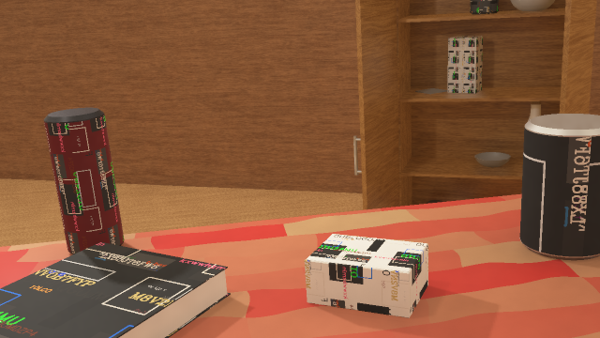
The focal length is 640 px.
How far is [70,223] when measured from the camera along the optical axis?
593 mm

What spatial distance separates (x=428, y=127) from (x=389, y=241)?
1.869m

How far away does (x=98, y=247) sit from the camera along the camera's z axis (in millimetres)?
561

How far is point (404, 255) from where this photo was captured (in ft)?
1.546

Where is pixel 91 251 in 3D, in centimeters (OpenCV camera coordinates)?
(-18.0, 7.1, 55.3)

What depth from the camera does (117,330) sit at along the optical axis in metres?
0.413

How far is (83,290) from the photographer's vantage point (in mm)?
476

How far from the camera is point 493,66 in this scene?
2.188 meters

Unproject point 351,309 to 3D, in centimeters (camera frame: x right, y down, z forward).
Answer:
(3.8, 10.4, 47.1)

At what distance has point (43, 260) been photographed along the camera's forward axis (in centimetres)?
60.3

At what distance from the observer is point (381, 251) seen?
1.583ft

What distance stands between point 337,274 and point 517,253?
181mm

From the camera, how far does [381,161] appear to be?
2.019m

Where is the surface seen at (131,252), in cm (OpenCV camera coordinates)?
(-14.3, 7.1, 54.5)
